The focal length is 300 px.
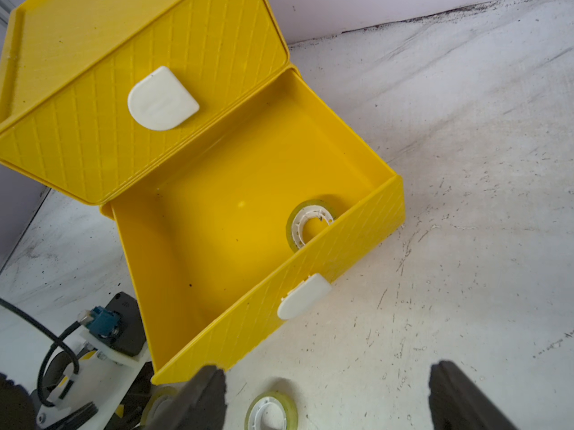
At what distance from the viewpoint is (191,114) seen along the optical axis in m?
0.22

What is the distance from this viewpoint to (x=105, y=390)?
0.27m

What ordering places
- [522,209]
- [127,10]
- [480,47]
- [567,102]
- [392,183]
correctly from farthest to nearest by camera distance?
1. [480,47]
2. [567,102]
3. [522,209]
4. [127,10]
5. [392,183]

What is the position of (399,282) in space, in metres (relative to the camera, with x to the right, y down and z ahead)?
(0.108, 0.060, 0.278)

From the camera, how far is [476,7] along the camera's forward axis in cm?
37.8

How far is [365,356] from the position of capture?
0.27m

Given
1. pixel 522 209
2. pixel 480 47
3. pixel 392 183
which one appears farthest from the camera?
pixel 480 47

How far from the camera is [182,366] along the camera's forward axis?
195 mm

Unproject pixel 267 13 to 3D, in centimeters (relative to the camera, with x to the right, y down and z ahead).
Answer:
(-1.2, -12.7, 20.4)

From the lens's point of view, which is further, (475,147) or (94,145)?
(475,147)

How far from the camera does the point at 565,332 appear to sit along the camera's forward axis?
210mm

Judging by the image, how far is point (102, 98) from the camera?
20.2cm

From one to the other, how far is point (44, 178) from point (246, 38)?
0.526ft

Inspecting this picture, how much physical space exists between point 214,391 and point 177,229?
0.23 metres

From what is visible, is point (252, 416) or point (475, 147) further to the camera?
point (475, 147)

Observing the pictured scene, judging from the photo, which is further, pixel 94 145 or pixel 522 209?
pixel 522 209

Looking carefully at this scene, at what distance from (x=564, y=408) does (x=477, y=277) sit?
0.10 meters

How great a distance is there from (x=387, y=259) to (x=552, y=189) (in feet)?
0.54

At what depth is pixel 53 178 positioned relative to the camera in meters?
0.23

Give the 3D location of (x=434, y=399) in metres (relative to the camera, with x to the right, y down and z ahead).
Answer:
(0.044, 0.051, 0.087)

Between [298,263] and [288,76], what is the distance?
161mm

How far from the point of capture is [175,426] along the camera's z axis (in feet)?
0.25

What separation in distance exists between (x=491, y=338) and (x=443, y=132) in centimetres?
20.5
